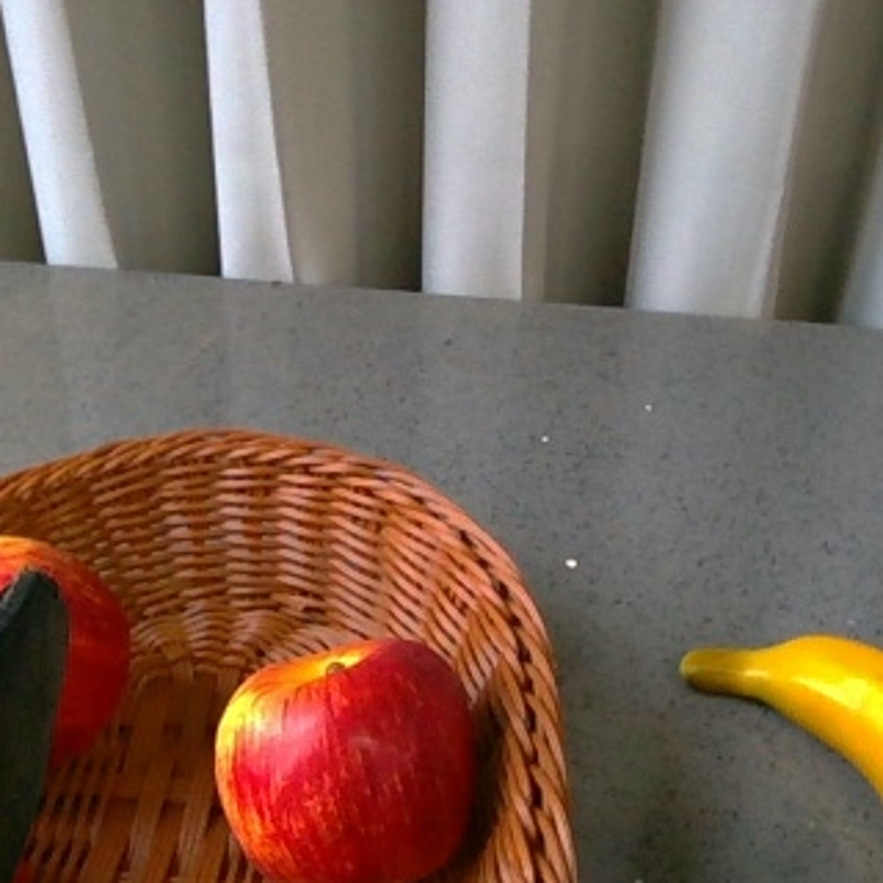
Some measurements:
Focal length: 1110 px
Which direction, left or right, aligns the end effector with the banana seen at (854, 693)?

right

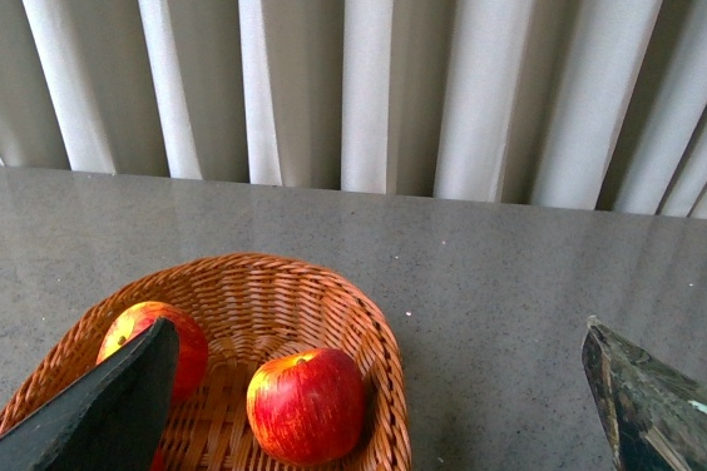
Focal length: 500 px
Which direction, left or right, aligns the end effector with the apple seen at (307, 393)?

left

